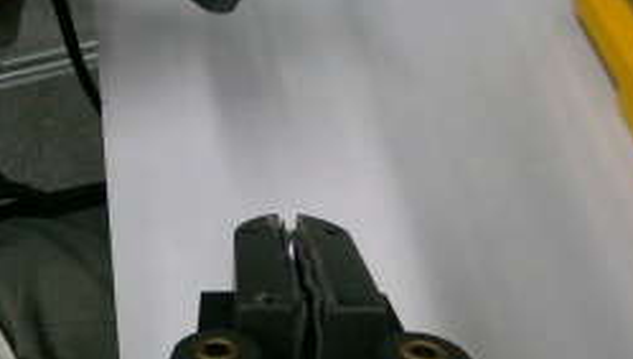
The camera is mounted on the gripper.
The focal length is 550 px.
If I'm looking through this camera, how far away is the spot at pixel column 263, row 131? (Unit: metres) The depth is 0.328m.
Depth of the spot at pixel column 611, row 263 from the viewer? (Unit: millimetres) The camera is 281mm from the spot at pixel column 611, row 263.
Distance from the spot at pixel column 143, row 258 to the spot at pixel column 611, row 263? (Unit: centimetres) 23.1cm or so.
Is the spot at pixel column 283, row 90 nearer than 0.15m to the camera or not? No.
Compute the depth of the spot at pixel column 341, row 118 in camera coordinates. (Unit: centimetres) Maybe 33.0cm.
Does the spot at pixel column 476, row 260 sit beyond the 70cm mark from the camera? No.
